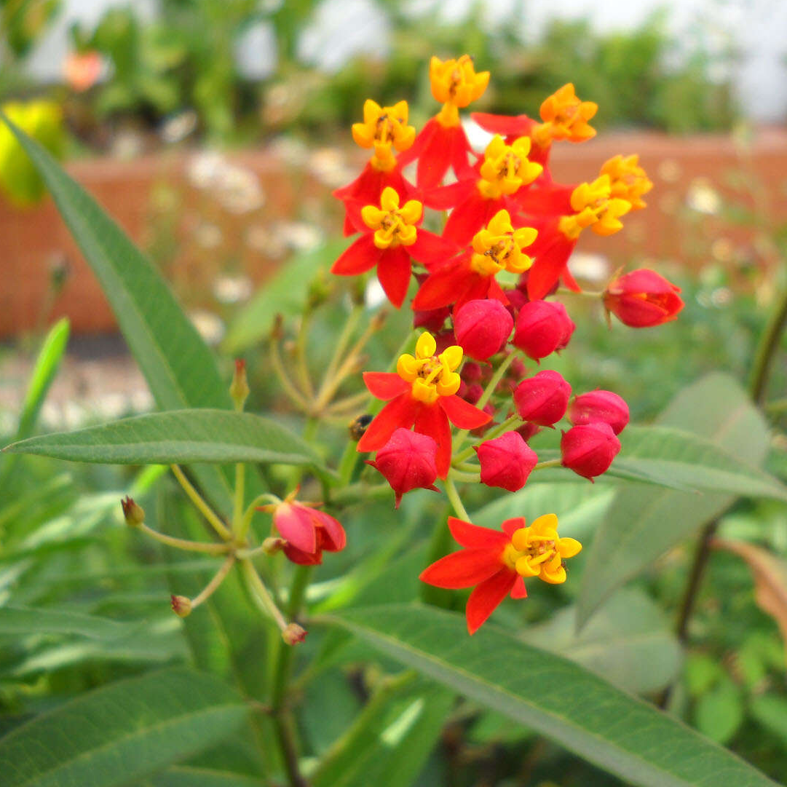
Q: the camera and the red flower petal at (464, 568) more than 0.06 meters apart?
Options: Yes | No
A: Yes
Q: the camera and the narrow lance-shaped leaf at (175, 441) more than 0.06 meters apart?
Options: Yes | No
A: Yes
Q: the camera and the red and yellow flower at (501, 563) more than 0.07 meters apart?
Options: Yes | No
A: Yes
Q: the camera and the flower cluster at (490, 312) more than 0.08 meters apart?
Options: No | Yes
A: Yes
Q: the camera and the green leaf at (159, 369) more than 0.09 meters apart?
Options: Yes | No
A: Yes
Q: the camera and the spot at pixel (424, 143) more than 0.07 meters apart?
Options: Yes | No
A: Yes
